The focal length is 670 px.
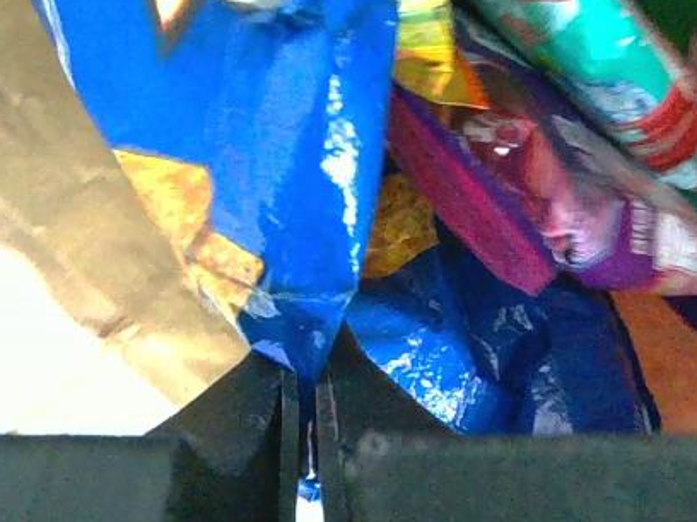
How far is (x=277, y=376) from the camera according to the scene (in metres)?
0.100

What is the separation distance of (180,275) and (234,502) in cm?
14.5

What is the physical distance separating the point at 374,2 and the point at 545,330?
108mm

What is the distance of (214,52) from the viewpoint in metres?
0.084

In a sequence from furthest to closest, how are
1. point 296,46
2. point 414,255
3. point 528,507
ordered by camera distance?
point 414,255 → point 296,46 → point 528,507

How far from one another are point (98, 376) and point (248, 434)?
4.35 inches

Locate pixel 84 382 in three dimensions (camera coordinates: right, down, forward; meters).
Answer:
(-0.069, 0.032, 0.171)

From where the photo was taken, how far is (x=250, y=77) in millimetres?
81

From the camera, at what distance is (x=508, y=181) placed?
4.26 inches

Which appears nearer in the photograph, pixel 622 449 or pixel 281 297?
pixel 622 449

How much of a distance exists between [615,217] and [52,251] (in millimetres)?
129

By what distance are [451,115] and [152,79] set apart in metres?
0.046

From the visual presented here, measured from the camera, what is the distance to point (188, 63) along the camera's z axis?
0.088m

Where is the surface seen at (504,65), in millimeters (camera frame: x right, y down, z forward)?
(28, -35, 117)

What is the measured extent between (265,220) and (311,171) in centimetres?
1.2

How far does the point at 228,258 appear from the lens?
0.316 ft

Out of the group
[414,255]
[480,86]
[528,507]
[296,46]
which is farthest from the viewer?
[414,255]

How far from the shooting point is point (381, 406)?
88 millimetres

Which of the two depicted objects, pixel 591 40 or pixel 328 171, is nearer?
pixel 328 171

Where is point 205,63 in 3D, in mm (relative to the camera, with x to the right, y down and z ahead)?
(-19, -26, 86)

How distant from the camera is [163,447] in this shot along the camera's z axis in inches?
1.36

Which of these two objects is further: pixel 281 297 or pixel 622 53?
pixel 622 53

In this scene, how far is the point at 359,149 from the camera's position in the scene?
75 mm
